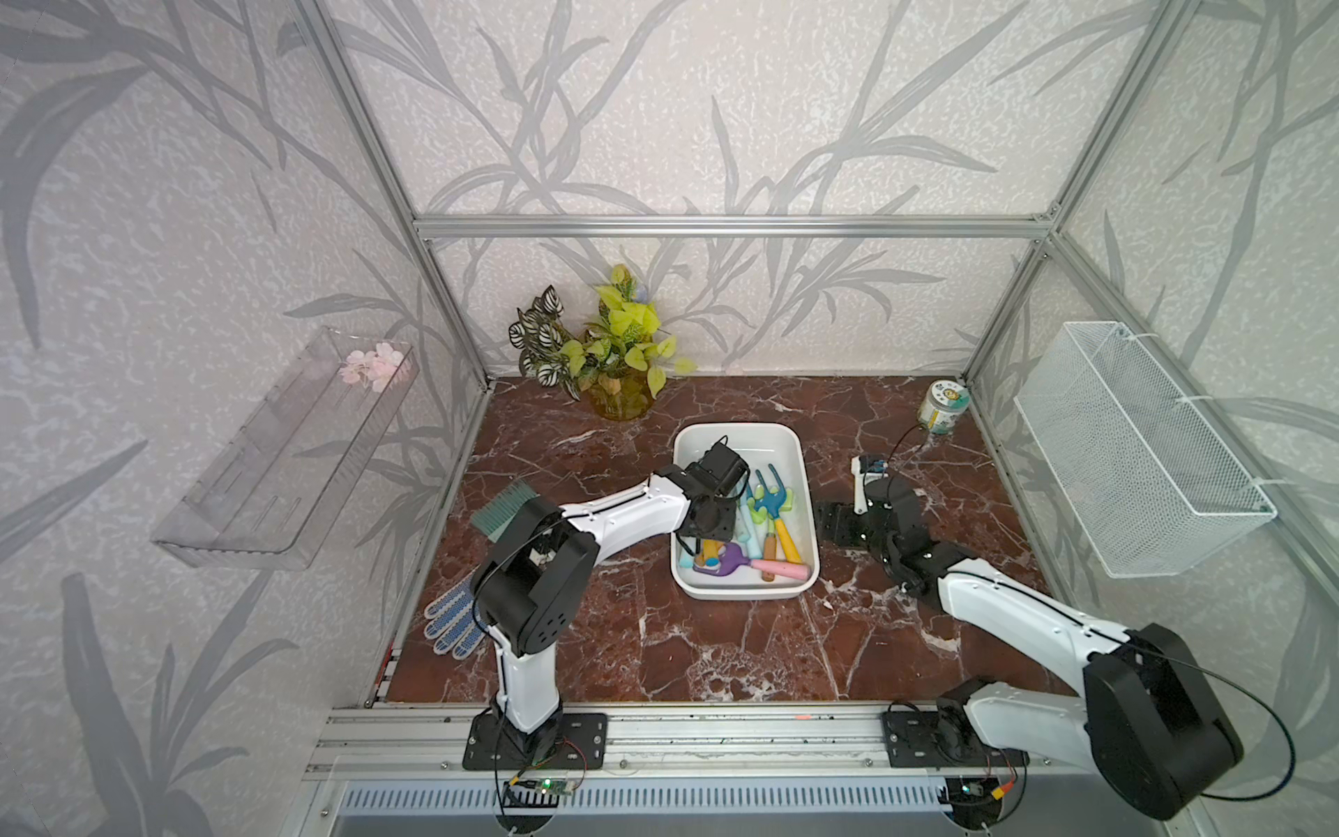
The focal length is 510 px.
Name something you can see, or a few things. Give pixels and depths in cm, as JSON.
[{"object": "green rake wooden handle", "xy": [760, 512], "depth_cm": 97.1}, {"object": "potted plant amber vase", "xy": [615, 365], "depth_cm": 101.5}, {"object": "aluminium front rail", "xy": [348, 741], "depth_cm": 76.3}, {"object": "pink artificial flowers", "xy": [374, 369], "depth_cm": 78.2}]
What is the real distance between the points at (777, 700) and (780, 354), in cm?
73.8
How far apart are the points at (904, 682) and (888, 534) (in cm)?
30.3
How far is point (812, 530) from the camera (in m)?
0.892
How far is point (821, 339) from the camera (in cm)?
120.3
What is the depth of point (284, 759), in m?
0.697
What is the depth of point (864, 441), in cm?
110.6
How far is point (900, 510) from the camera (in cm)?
66.0
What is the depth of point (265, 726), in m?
0.671
